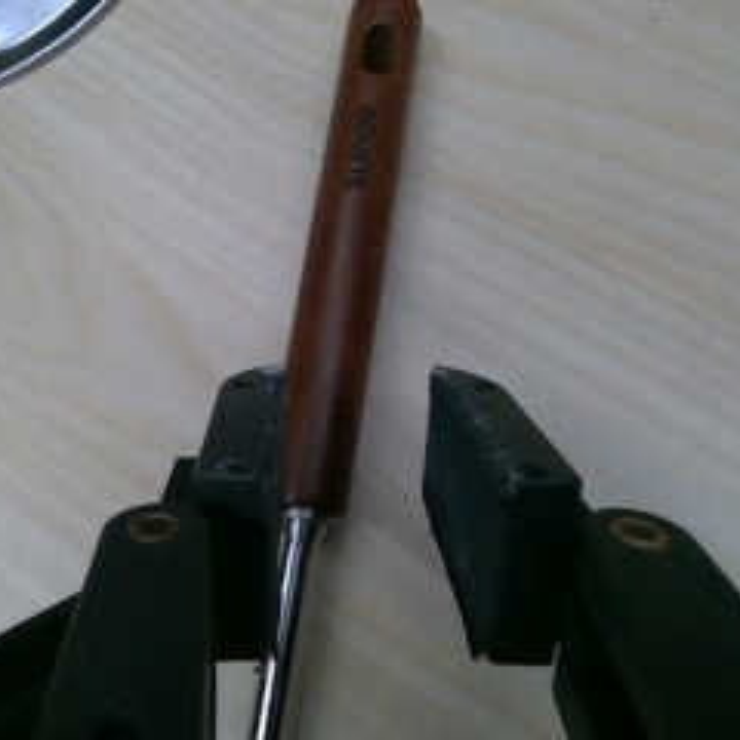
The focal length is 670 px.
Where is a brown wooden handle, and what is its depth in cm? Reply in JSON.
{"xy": [331, 331], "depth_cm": 14.3}
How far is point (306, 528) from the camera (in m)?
0.131
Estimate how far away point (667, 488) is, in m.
0.140
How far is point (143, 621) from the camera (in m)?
0.057
